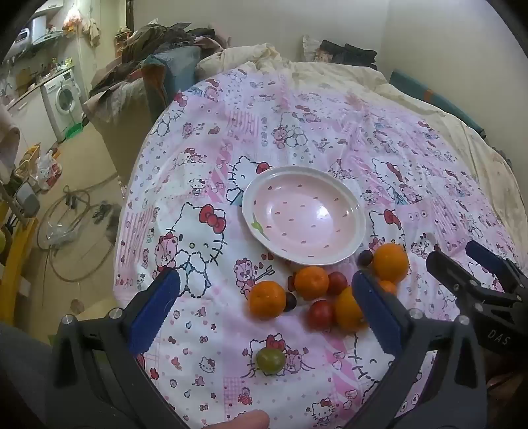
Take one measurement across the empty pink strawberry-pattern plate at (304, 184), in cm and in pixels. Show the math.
Real size ~ 19.8 cm
Edge pixels: (245, 190), (362, 240)
Size in pixels = sqrt((362 - 245)**2 + (240 - 190)**2) = 127 px
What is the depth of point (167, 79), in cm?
36.5
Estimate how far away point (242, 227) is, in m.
0.28
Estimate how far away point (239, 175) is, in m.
0.35
